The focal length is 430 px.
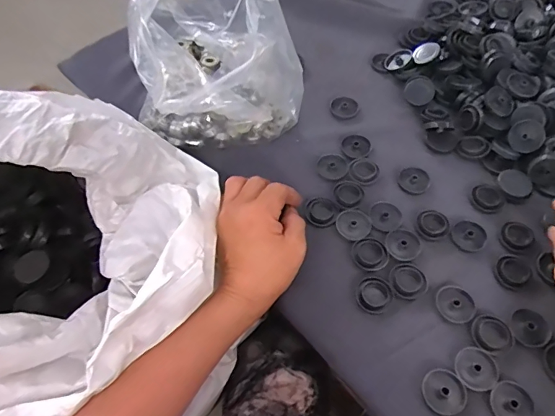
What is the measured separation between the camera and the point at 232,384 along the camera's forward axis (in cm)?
43.0

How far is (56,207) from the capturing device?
0.454 m

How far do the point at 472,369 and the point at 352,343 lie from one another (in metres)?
0.098

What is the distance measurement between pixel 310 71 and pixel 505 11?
26.2 centimetres

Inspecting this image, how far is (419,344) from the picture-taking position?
0.367 m

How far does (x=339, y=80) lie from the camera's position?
0.547 m

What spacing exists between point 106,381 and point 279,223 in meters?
0.181

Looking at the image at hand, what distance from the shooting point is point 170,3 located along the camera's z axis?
48.7cm

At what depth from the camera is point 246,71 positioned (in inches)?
16.22

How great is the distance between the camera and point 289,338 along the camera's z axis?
0.444 meters

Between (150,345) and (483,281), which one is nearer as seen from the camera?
(150,345)

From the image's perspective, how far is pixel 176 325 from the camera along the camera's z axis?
34.3cm

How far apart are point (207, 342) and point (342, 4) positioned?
0.477 metres

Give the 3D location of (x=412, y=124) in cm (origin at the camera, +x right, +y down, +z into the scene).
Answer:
(15.5, -9.7, 49.9)

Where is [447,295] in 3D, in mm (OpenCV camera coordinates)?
(152, 78, 387)

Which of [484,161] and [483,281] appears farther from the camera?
[484,161]

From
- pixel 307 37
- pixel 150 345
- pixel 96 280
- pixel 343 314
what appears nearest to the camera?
pixel 150 345

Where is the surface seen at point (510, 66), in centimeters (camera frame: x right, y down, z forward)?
(26.9, -16.3, 50.0)

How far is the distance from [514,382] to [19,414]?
0.370m

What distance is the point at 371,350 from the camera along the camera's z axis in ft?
1.203

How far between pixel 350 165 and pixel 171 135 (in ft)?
0.646

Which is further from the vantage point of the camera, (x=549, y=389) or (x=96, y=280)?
(x=96, y=280)

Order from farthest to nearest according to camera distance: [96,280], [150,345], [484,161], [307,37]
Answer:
1. [307,37]
2. [484,161]
3. [96,280]
4. [150,345]
